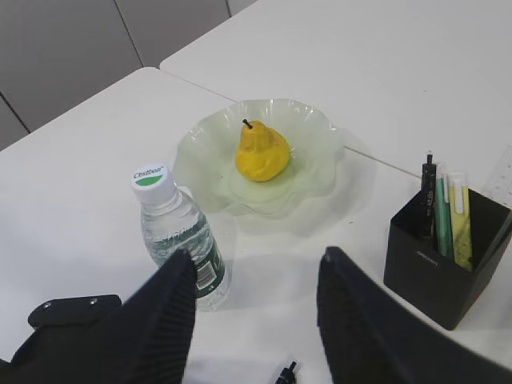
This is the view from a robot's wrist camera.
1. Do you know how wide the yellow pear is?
around 7.0 cm
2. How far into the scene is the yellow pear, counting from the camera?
around 49.6 cm
